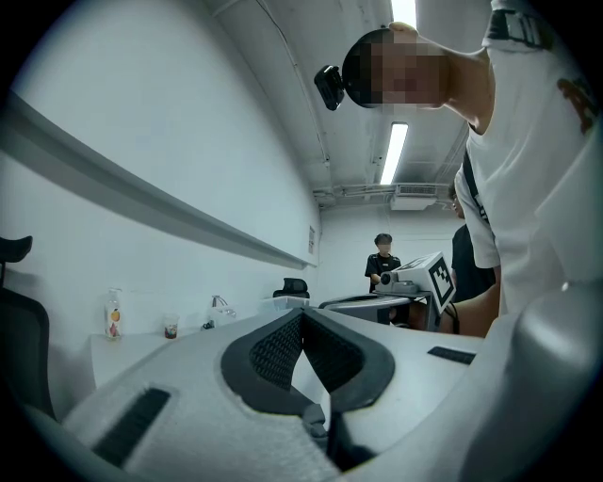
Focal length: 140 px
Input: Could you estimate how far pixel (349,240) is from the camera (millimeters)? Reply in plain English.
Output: The estimated depth of pixel (349,240) from the camera is 3164 mm.
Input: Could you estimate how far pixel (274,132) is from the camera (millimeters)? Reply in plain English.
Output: The estimated depth of pixel (274,132) from the camera is 1471 mm.
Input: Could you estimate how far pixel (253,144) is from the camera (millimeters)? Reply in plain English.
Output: The estimated depth of pixel (253,144) from the camera is 1138 mm.
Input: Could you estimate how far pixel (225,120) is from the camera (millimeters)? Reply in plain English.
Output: The estimated depth of pixel (225,120) from the camera is 795 mm.
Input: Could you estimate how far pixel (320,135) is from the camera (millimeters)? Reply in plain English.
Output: The estimated depth of pixel (320,135) from the camera is 1699 mm.
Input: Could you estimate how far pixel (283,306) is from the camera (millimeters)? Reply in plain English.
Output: The estimated depth of pixel (283,306) from the camera is 871 mm.
